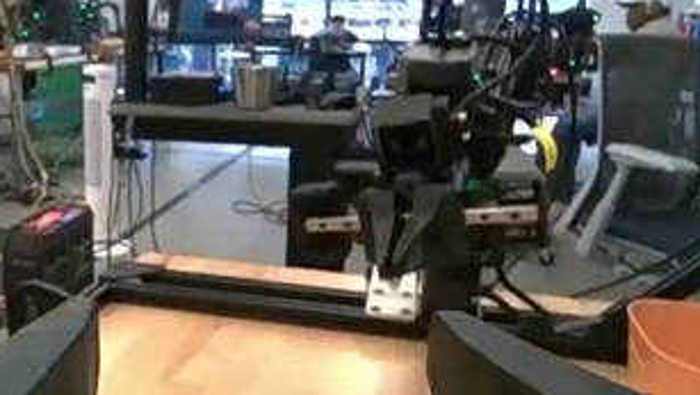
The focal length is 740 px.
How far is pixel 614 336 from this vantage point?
75.2cm

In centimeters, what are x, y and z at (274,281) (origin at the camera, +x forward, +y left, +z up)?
(85.8, 9.0, -9.8)

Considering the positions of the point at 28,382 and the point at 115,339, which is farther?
the point at 115,339

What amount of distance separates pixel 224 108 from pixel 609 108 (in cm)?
166.0

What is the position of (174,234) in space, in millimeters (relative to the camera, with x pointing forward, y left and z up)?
(3545, 865, -178)

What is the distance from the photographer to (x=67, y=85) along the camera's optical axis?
15.272ft

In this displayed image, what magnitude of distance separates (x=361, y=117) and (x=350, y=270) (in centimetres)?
49.9

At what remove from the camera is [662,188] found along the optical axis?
2.436 metres

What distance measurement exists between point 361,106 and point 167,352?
0.848 metres

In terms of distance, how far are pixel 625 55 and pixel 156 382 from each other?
7.907 ft

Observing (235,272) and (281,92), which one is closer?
(235,272)

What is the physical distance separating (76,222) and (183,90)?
153.3cm

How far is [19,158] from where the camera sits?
4429 millimetres

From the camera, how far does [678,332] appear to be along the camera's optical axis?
0.684 m

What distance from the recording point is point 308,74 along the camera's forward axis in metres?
1.528

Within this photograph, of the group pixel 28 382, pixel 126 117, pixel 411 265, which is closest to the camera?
pixel 28 382

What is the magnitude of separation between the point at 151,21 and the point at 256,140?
31.4cm

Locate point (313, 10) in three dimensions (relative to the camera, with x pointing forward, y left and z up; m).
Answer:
(5.069, 0.266, 1.264)

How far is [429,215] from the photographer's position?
1.751ft

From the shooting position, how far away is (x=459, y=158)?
583 millimetres

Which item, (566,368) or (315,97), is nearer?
(566,368)

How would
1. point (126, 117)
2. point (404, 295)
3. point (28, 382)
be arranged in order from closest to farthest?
point (28, 382)
point (404, 295)
point (126, 117)

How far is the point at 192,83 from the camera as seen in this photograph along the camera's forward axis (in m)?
1.370
